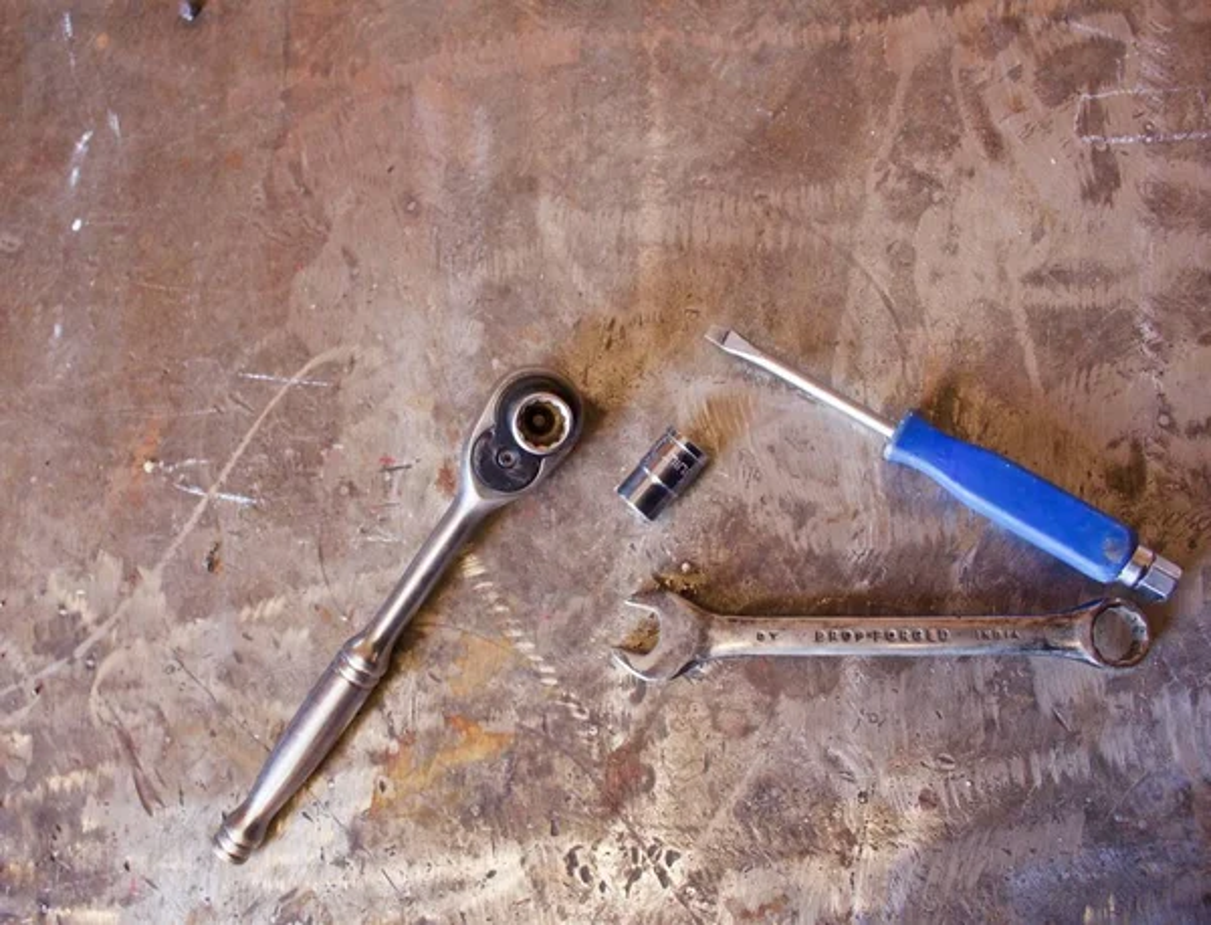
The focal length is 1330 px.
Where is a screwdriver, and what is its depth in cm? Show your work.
Location: (994, 489)
Edges: (707, 332), (1175, 586)
Span in pixels = sqrt((1175 - 707)^2 + (586 - 332)^2) = 532 px
Actual span: about 16.5 cm
Depth = focal length * actual span / span in pixels = 1330 * 16.5 / 532 = 41.2 cm
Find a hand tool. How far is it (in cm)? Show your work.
Location: (881, 635)
Edges: (614, 651), (1147, 635)
Span in pixels = sqrt((1147 - 614)^2 + (651 - 635)^2) = 533 px
Actual span: about 16.9 cm
Depth = focal length * actual span / span in pixels = 1330 * 16.9 / 533 = 42.2 cm
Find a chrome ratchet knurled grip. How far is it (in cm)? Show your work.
Location: (364, 657)
Edges: (223, 859), (562, 378)
Span in pixels = sqrt((562 - 223)^2 + (859 - 378)^2) = 588 px
Actual span: about 18.8 cm
Depth = focal length * actual span / span in pixels = 1330 * 18.8 / 588 = 42.5 cm
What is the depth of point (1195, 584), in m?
0.434
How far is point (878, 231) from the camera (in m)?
0.441
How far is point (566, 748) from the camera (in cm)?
43.7
